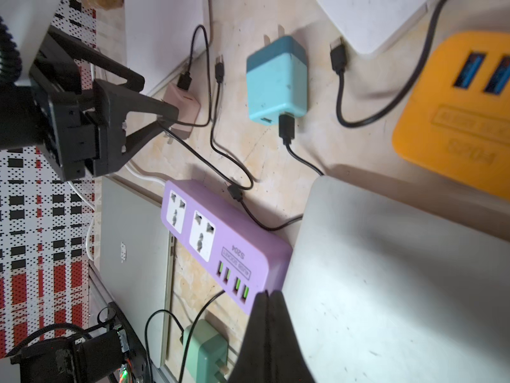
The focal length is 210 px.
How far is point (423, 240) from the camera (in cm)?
10.6
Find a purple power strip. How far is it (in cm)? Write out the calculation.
Position in the image: (223, 244)
Edge pixels: (197, 261), (245, 214)
Size in pixels = sqrt((245 - 197)^2 + (261 - 214)^2) = 67 px
Real size: about 6.0 cm
Depth = focal length * real size / size in pixels = 210 * 6.0 / 67 = 18.8 cm
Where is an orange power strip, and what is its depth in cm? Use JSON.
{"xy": [489, 126], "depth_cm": 8.0}
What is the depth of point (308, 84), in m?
0.161
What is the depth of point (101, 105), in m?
0.153
